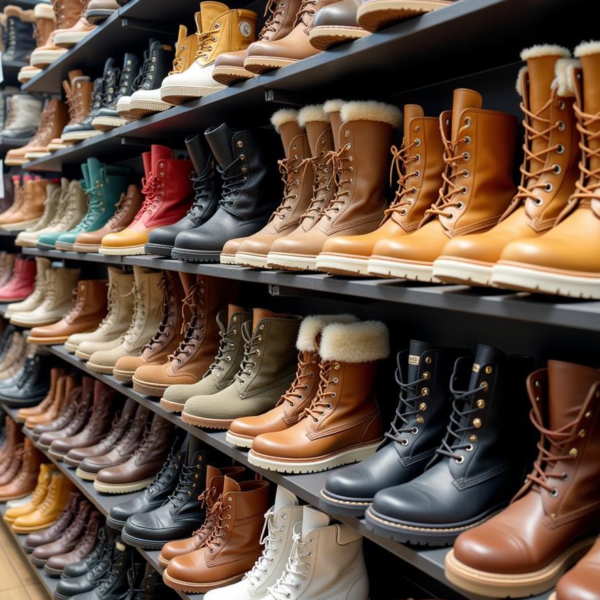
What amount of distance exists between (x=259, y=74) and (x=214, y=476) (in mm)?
1143

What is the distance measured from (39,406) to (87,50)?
5.92ft

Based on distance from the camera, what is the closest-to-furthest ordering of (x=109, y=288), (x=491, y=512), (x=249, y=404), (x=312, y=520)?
(x=491, y=512)
(x=312, y=520)
(x=249, y=404)
(x=109, y=288)

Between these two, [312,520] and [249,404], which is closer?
[312,520]

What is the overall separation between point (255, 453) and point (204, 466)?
68 cm

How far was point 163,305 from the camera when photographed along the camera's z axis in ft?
8.69

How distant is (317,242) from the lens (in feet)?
5.01

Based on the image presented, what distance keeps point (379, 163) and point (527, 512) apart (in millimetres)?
857

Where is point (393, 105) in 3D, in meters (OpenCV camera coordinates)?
(0.23, -0.47, 1.65)

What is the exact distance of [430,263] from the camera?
3.95 feet

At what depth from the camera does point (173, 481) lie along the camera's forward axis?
7.65 feet

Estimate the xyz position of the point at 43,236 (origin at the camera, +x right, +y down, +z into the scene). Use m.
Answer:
(-1.21, -0.30, 3.26)

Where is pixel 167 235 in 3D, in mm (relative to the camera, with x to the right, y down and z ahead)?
(-418, -203, 2169)

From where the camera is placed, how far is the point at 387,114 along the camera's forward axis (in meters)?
1.56

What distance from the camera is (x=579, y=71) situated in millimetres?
1045

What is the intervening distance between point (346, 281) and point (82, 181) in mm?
2373

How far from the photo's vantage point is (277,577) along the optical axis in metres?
1.73

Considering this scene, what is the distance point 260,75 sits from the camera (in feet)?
5.57

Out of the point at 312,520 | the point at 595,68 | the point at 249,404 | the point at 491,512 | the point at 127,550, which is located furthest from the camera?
the point at 127,550

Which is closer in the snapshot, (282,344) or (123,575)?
(282,344)

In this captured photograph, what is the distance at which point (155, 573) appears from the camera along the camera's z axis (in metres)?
2.32

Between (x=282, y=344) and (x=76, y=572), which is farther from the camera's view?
(x=76, y=572)

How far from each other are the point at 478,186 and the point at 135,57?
2.06 metres
